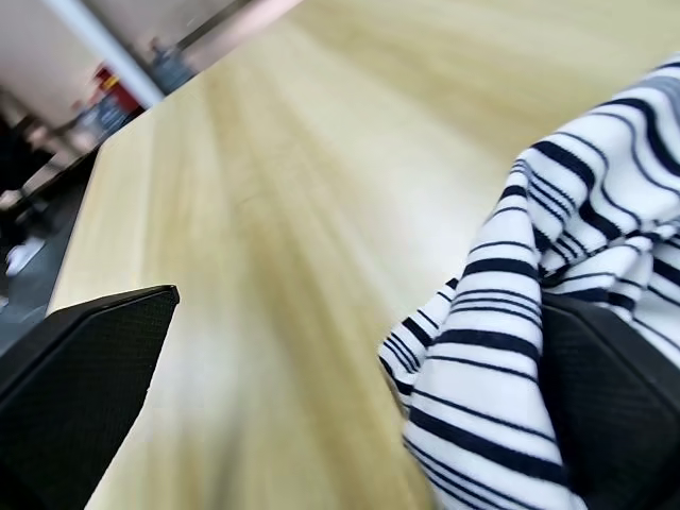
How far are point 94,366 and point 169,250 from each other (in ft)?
0.61

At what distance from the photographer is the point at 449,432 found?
0.07 metres

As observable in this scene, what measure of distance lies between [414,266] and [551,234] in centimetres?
5.3

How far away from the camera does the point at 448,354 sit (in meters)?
0.08

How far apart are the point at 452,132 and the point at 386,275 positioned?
9.5 centimetres

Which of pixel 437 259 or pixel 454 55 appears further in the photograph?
pixel 454 55

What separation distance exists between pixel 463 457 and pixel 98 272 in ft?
0.97

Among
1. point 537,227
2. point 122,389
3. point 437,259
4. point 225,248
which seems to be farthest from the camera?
point 225,248

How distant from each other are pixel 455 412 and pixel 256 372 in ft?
0.31

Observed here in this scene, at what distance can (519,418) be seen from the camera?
6.5 cm

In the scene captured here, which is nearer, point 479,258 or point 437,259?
point 479,258

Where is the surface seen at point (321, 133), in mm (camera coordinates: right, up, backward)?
(-13, 102, -235)

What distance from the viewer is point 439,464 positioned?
0.07 meters

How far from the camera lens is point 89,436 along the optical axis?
0.206 ft

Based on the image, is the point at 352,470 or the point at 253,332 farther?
the point at 253,332

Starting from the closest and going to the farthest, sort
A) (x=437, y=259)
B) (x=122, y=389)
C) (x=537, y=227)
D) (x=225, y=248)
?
(x=122, y=389) < (x=537, y=227) < (x=437, y=259) < (x=225, y=248)

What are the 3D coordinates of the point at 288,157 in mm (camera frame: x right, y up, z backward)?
(-37, 84, -235)

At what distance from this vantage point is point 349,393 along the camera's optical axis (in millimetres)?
119

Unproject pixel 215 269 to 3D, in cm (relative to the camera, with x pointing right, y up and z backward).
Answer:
(-7.6, 0.3, -19.7)

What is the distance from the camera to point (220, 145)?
0.986 ft

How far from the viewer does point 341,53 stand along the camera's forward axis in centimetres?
29.9

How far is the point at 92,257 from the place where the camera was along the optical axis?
0.28 meters

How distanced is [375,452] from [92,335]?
0.282 feet
